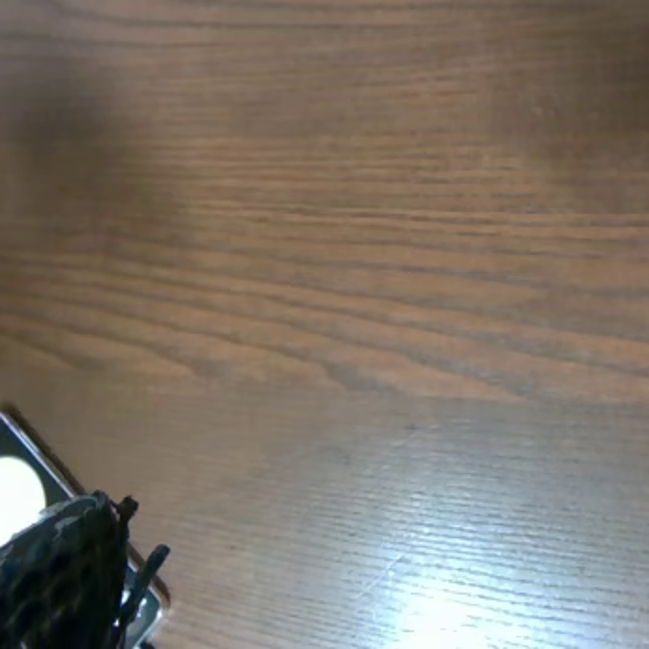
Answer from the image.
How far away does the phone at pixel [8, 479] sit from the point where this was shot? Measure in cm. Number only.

36.1

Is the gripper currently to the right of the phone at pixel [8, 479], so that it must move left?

yes

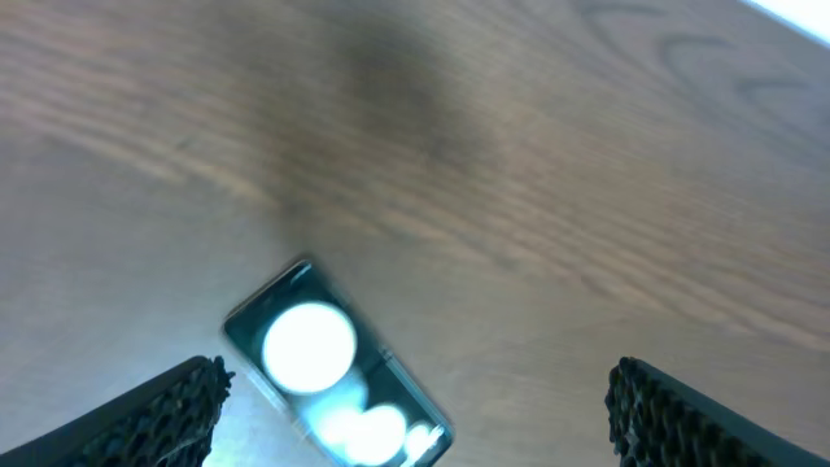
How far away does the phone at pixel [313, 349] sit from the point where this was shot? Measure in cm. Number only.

27.0

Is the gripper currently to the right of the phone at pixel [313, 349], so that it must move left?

yes

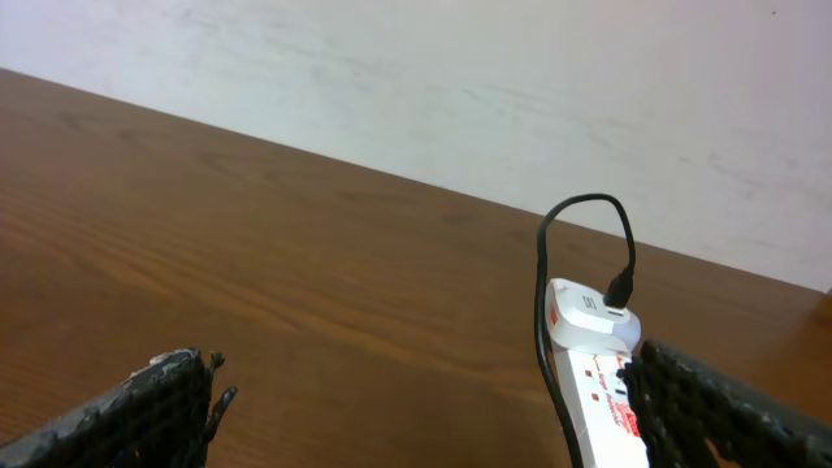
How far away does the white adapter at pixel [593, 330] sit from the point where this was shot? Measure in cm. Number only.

32.7

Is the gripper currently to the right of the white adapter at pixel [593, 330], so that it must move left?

no

